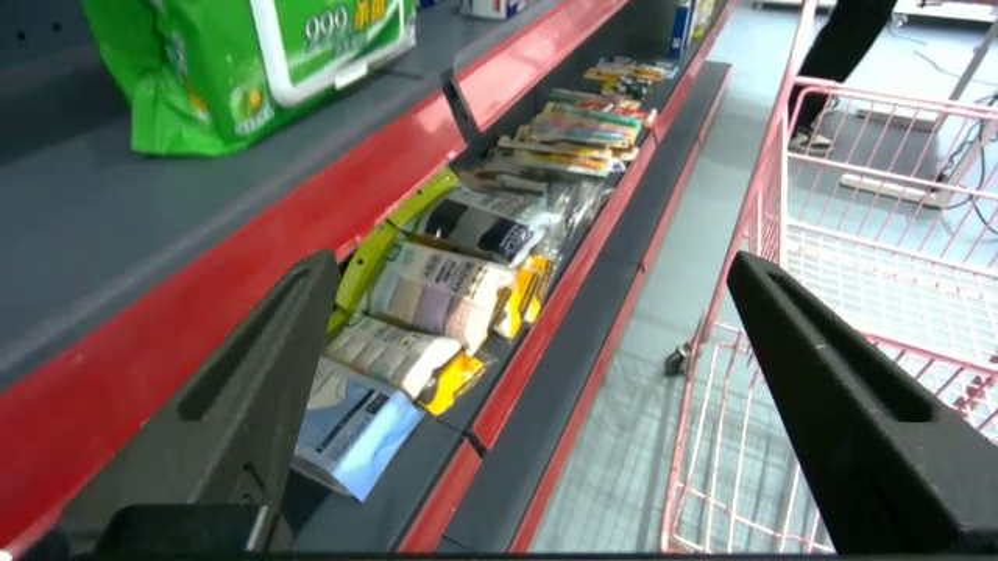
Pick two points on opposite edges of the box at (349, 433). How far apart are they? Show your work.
Actual size: about 12.4 cm
Edges: (327, 485), (373, 381)
Size in pixels = sqrt((373 - 327)^2 + (485 - 381)^2) = 114 px
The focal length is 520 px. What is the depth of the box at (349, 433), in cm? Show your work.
Depth = focal length * actual size / size in pixels = 520 * 12.4 / 114 = 56.6 cm
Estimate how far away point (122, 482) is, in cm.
6.9
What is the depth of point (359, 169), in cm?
27.5
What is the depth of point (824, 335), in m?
0.105
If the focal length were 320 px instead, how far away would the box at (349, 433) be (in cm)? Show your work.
Depth = focal length * actual size / size in pixels = 320 * 12.4 / 114 = 34.8 cm
